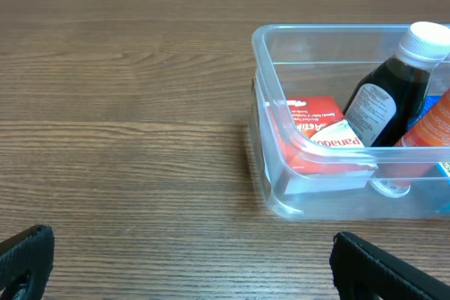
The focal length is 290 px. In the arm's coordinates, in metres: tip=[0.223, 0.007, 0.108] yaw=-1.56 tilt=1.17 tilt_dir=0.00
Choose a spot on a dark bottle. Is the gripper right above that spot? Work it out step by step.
Dark bottle: at (388, 97)
Going straight down, the gripper lands: below the picture
Offset right in the picture ≈ 0.156 m
Offset up in the picture ≈ 0.137 m
Picture right, in the arm's axes = (cos(yaw), sin(yaw)) = (cos(-1.56), sin(-1.56)) = (0.011, -1.000)
Picture up, in the arm's axes = (-sin(yaw), cos(yaw)) = (1.000, 0.011)
Move = offset right × picture right + offset up × picture up = 0.156 × (0.011, -1.000) + 0.137 × (1.000, 0.011) = (0.139, -0.154) m
Target = tip + move = (0.223, 0.007) + (0.139, -0.154) = (0.362, -0.147) m
Length of the move = √(0.139² + (-0.154)²) = 0.207 m
Lined up (within 0.02 m)? 0.207 ≥ 0.02, so no
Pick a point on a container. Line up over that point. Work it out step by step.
Container: at (317, 58)
Going straight down, the gripper lands: below the picture
Offset right in the picture ≈ 0.111 m
Offset up in the picture ≈ 0.184 m
Picture right, in the arm's axes = (cos(yaw), sin(yaw)) = (cos(-1.56), sin(-1.56)) = (0.011, -1.000)
Picture up, in the arm's axes = (-sin(yaw), cos(yaw)) = (1.000, 0.011)
Move = offset right × picture right + offset up × picture up = 0.111 × (0.011, -1.000) + 0.184 × (1.000, 0.011) = (0.185, -0.109) m
Target = tip + move = (0.223, 0.007) + (0.185, -0.109) = (0.408, -0.102) m
Length of the move = √(0.185² + (-0.109)²) = 0.215 m
Lined up already (within 0.02 m)? 0.215 ≥ 0.02, so no
